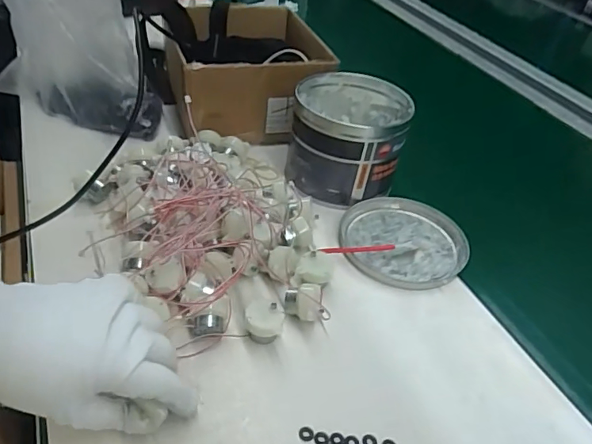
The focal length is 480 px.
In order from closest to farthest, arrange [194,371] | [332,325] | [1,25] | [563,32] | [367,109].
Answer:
1. [194,371]
2. [332,325]
3. [367,109]
4. [1,25]
5. [563,32]

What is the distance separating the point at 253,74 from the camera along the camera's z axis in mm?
563

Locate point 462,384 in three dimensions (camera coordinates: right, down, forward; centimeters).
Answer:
(13.5, 13.2, 38.4)

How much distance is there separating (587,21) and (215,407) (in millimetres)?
1385

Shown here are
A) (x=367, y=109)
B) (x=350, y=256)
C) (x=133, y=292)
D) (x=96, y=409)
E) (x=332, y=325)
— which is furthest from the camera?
(x=367, y=109)

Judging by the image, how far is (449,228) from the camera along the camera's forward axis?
0.53 metres

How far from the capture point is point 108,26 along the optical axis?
594 mm

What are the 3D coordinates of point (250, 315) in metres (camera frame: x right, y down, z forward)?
(-0.037, 0.076, 0.377)

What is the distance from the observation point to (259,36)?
71.9 centimetres

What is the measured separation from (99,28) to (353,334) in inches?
18.80

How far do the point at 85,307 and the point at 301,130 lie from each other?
31.5cm

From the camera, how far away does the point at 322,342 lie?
0.40 metres

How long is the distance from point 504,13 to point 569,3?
23.2 cm

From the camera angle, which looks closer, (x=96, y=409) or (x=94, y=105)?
(x=96, y=409)

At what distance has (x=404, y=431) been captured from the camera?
1.116 feet

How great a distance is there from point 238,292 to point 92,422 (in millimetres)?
177

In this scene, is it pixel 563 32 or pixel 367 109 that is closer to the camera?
pixel 367 109

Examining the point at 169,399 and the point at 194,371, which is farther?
the point at 194,371

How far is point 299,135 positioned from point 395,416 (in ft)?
1.02

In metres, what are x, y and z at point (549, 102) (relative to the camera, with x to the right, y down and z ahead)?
(0.430, -0.199, 0.861)

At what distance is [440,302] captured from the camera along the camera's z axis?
0.44 metres

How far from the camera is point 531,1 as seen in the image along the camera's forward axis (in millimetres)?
1521

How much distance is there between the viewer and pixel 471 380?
38.7cm
